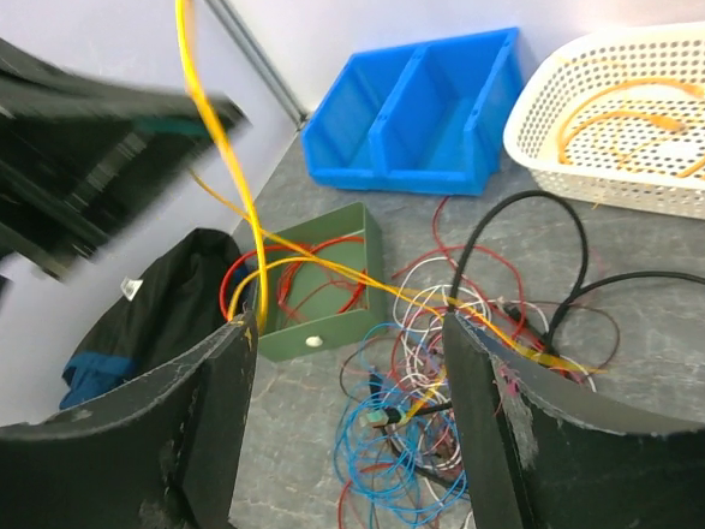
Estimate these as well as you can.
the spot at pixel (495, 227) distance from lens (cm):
62.6
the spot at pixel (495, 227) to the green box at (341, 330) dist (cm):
24.5
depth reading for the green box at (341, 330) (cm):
60.6
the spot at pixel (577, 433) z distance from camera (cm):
6.2
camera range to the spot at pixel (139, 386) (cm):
9.0
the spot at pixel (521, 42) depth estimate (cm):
67.7
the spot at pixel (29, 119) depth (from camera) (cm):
18.0
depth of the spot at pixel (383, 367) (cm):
59.0
